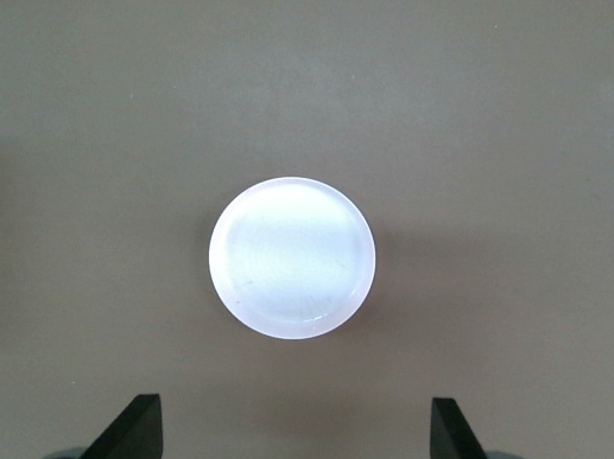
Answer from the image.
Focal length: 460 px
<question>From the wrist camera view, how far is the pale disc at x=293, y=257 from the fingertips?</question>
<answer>366 millimetres.</answer>
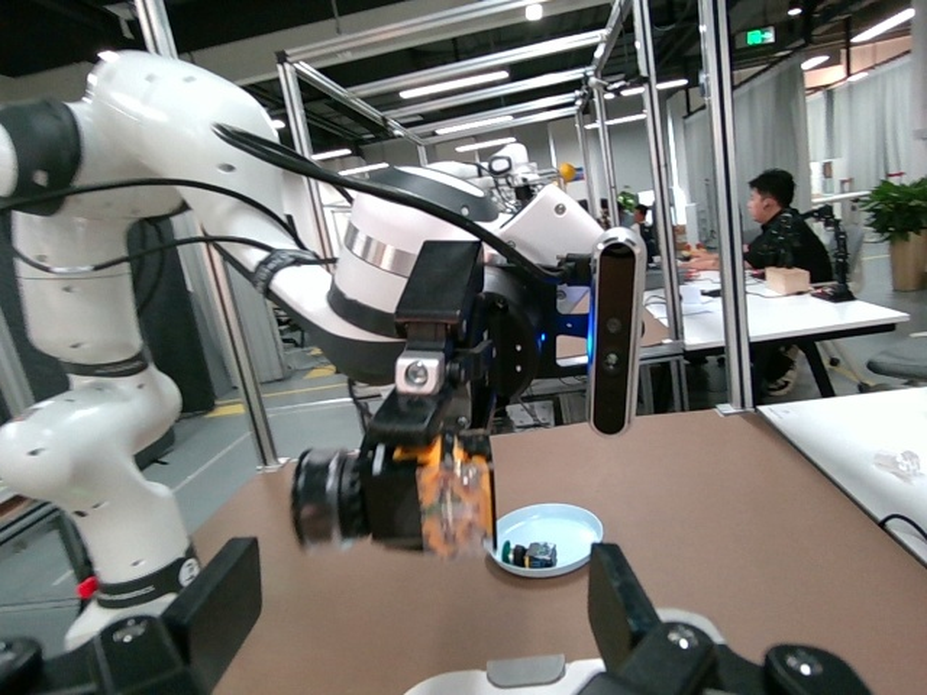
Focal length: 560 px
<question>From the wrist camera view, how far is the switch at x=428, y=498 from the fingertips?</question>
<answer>99 millimetres.</answer>
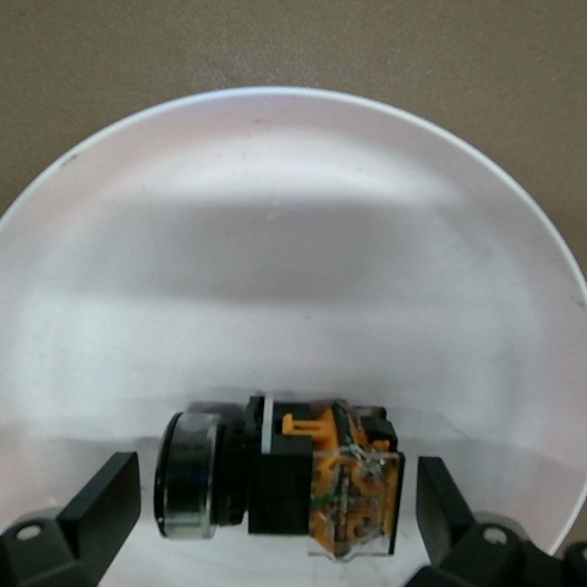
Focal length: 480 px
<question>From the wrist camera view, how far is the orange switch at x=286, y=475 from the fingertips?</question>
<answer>38 millimetres.</answer>
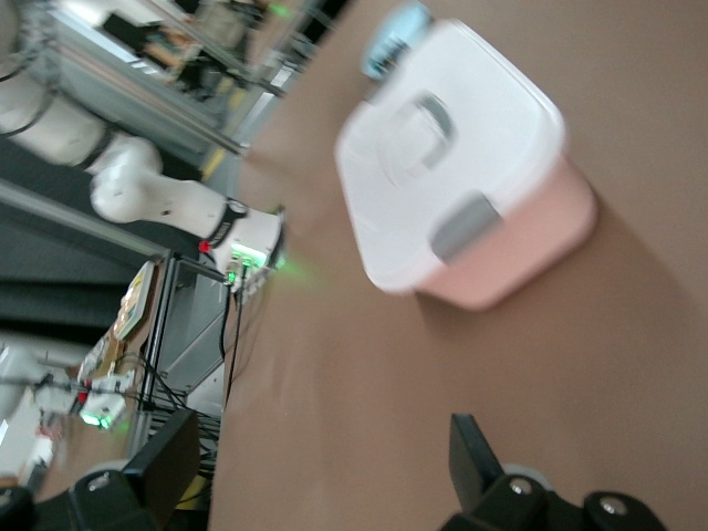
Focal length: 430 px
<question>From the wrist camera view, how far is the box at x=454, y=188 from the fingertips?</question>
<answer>270 millimetres.</answer>
